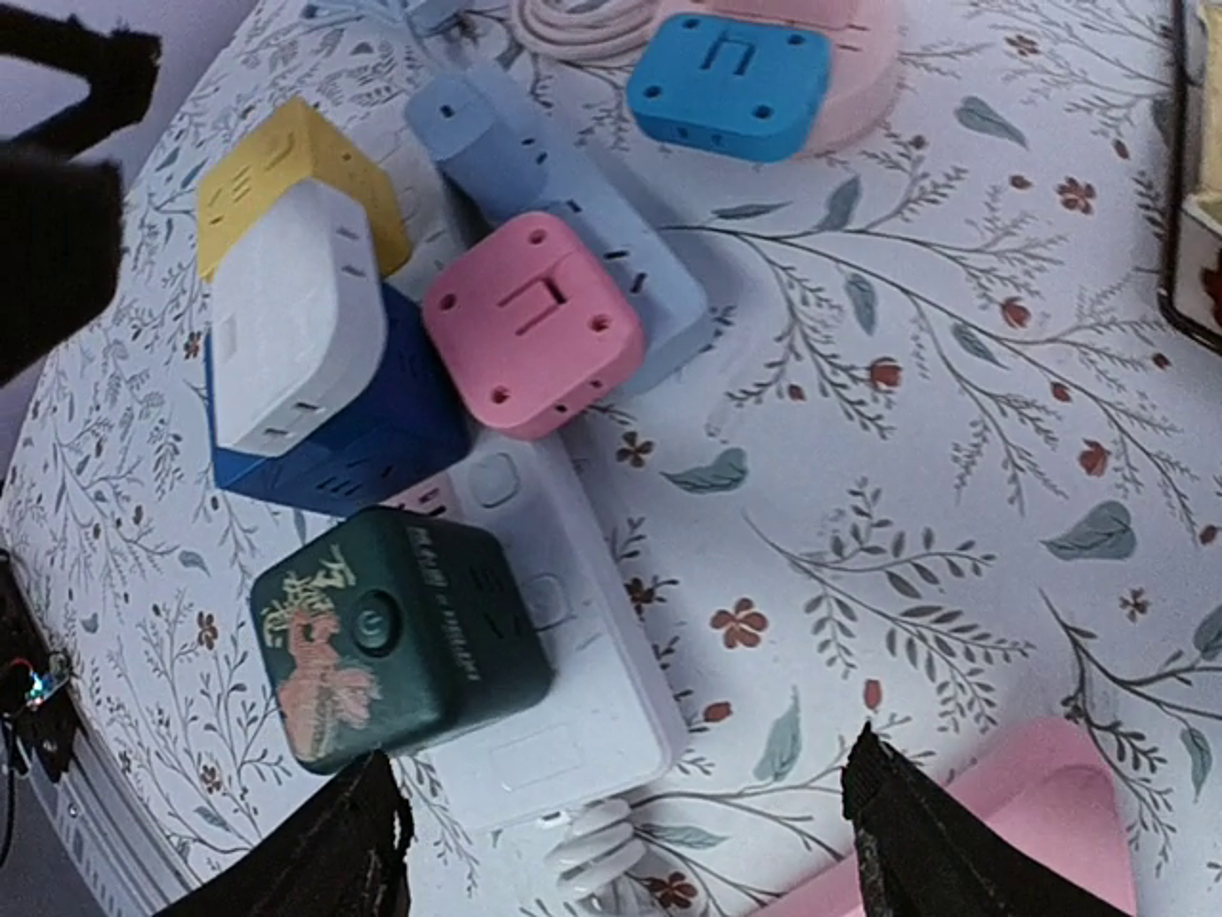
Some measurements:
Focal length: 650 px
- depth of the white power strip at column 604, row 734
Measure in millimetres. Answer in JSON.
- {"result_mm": 175}
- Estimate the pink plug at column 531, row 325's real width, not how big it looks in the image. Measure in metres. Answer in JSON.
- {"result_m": 0.056}
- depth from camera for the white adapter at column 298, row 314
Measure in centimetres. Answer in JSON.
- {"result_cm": 13.7}
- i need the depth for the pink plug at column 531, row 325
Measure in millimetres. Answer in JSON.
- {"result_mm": 194}
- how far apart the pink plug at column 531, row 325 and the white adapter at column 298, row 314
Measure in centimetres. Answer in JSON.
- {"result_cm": 7.5}
